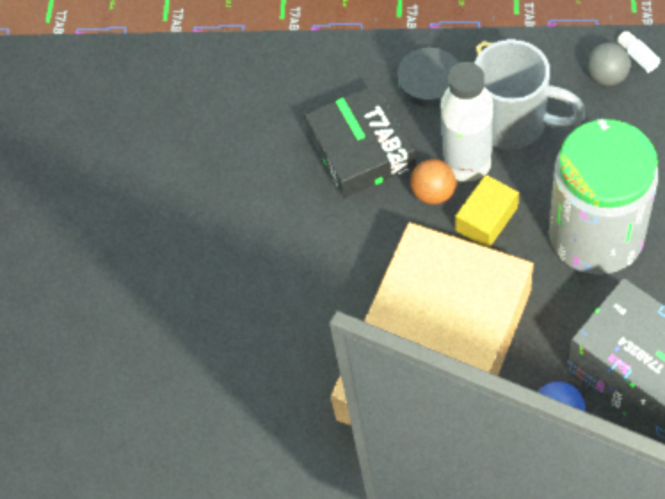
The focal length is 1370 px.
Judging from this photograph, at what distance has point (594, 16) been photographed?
2206 mm

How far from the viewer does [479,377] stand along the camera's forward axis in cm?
70.0

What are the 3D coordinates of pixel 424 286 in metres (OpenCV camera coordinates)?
(0.075, 0.030, 1.118)

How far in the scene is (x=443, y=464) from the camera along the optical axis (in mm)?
835

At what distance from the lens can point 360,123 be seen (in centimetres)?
122.7

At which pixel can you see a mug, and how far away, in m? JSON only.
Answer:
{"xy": [521, 79], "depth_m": 1.239}

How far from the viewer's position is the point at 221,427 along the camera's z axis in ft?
3.72

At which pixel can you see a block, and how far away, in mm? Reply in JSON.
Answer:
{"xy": [486, 212], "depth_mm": 1172}

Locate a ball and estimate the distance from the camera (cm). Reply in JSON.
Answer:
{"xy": [432, 182], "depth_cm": 118.2}

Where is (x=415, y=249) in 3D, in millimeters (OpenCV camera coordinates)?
(69, 0, 1135)

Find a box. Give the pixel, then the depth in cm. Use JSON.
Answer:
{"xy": [656, 368], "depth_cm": 105.1}

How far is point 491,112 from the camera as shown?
1154 mm

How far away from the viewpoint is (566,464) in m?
0.74

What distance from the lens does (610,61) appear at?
122.5 centimetres
